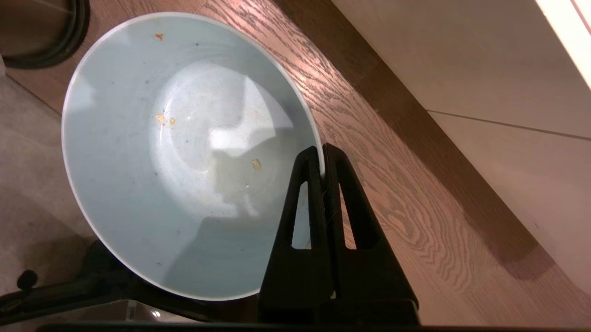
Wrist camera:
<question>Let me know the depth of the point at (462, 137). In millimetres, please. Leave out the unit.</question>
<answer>495</answer>
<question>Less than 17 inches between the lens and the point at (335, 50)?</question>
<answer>No</answer>
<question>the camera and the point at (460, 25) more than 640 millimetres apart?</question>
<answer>No</answer>
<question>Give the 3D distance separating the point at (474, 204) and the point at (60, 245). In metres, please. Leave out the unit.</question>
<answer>0.947</answer>
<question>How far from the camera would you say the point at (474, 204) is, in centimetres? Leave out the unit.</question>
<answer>71.9</answer>
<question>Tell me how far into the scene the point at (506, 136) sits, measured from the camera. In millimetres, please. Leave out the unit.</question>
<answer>375</answer>
